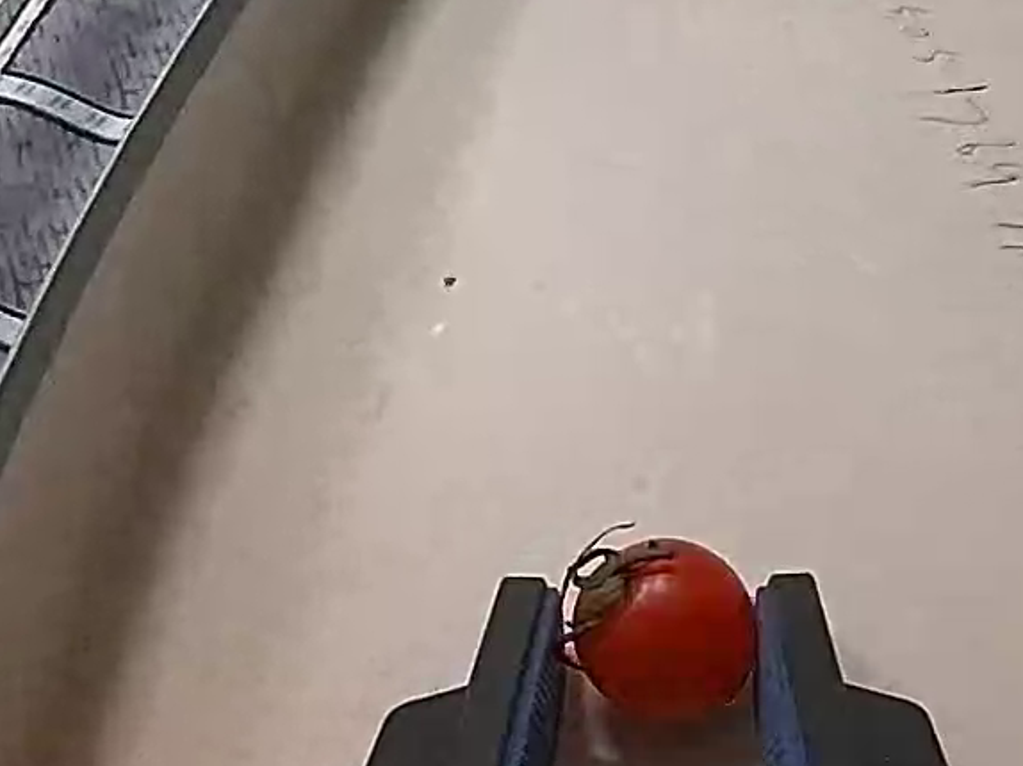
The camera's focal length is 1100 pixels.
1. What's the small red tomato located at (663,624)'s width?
20 millimeters.
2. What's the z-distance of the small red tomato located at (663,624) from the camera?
111 millimeters.
